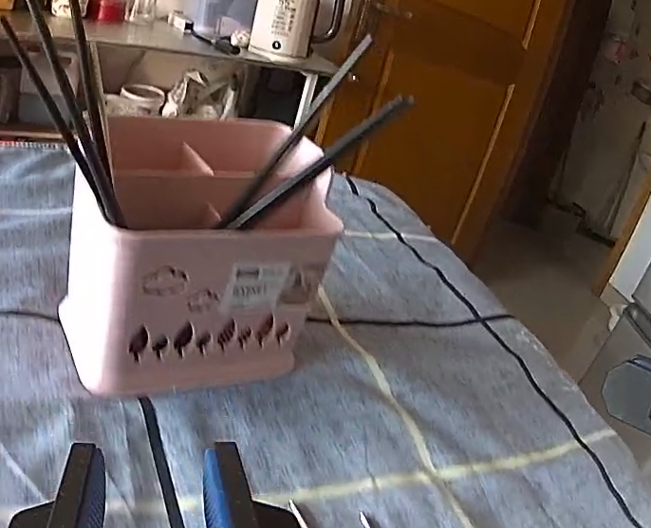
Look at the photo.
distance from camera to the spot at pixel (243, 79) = 1.69 meters
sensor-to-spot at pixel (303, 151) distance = 0.38 meters
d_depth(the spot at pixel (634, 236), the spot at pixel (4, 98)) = 1.33 meters
